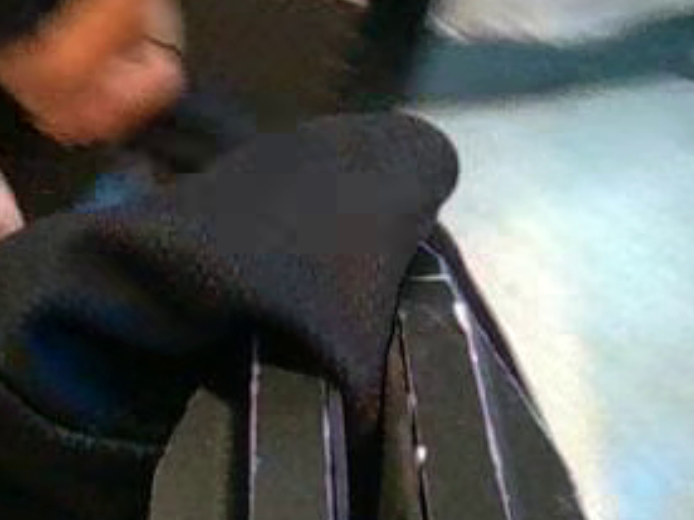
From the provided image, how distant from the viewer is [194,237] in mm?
90

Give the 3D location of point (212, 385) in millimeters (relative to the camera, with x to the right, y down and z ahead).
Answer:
(-11, 10, 84)

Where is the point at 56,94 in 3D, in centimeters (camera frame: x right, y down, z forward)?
(-26.2, -14.9, 90.1)

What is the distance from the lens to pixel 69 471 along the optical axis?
0.101m

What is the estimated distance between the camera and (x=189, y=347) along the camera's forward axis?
0.300 feet

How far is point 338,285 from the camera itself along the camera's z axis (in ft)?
0.292

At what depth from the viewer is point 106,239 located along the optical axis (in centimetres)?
9.6

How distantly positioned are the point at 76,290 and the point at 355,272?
27 mm

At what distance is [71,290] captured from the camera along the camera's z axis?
0.320 feet

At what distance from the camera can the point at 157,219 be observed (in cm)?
9.5

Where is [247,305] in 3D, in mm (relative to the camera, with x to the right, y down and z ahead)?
(-8, 4, 86)

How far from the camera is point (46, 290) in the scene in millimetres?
100

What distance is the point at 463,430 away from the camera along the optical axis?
8.0 cm

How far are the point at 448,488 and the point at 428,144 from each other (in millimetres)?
57
